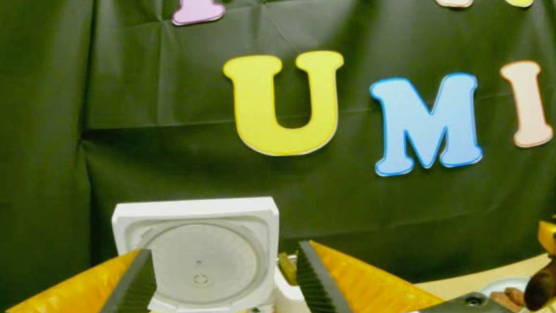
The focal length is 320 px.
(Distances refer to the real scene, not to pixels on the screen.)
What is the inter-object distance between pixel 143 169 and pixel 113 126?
7.92 inches

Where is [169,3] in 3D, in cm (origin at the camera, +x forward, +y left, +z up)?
(95.8, 37.6, 61.7)

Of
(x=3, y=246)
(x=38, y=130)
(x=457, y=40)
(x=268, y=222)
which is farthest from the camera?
(x=457, y=40)

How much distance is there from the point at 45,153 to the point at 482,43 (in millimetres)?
1513

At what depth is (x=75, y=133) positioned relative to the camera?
944 millimetres

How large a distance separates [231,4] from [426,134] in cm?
80.0

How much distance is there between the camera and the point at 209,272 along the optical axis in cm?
51.5

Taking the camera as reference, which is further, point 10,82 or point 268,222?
point 10,82

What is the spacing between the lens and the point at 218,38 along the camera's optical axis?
3.114 ft

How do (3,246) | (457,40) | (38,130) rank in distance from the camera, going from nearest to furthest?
(3,246), (38,130), (457,40)

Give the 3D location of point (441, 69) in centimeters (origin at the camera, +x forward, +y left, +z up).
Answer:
(90.1, -54.4, 29.1)

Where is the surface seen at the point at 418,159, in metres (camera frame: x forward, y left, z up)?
(0.930, -0.442, -0.025)

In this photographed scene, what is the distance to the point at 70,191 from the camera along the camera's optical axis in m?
0.910

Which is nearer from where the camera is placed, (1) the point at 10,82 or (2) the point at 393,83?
(1) the point at 10,82

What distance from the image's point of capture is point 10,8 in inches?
22.61

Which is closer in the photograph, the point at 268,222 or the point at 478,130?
the point at 268,222

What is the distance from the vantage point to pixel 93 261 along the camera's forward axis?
39.15 inches

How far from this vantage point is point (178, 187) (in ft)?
3.169

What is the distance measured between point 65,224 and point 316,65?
39.60 inches

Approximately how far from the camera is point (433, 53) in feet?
2.948

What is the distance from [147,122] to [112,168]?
0.221 meters

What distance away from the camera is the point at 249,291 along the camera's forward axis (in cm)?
54.3

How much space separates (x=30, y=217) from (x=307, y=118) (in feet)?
2.988
